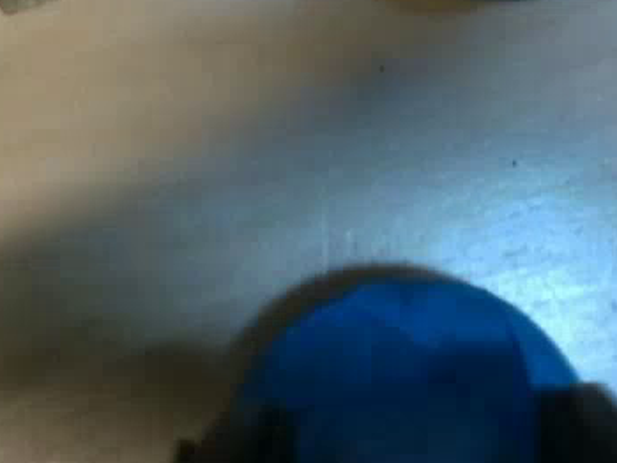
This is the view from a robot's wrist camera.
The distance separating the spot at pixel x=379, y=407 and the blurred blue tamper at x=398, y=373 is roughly 1.0 cm.
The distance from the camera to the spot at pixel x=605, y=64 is 15.3 cm.
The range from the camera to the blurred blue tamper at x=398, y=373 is 12.8 cm.
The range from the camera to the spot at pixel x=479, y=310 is 13.6 cm.
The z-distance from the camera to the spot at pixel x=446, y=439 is 10.4 cm.
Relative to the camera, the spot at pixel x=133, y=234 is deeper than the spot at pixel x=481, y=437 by 4.4 cm.
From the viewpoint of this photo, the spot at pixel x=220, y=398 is 15.2 cm away.
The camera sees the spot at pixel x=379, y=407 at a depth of 11.9 cm.
